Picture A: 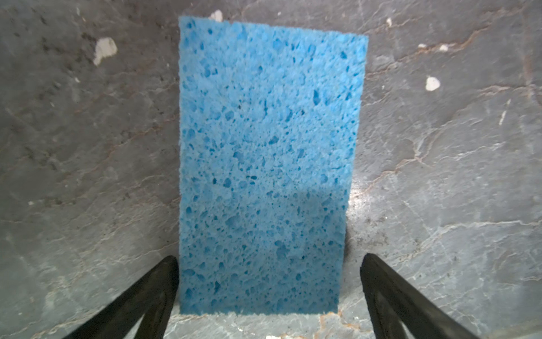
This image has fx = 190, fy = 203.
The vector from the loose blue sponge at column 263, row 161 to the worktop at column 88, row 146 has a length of 3.4 in.
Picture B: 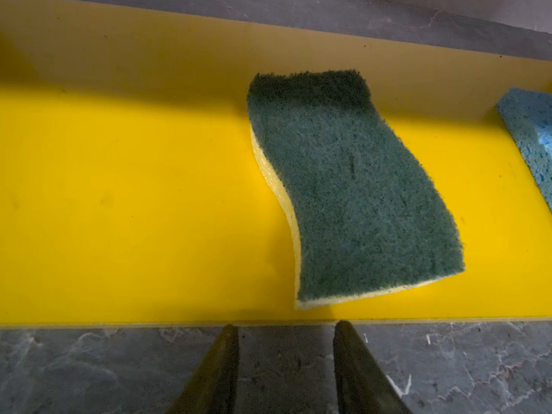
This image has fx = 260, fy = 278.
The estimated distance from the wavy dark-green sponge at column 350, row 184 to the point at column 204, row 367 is 3.1 in.
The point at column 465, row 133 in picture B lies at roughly 6.3 in from the camera.
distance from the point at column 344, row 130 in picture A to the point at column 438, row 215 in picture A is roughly 3.1 in
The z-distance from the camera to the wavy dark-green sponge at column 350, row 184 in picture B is 4.2 in.
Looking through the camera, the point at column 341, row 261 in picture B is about 3.6 in away.
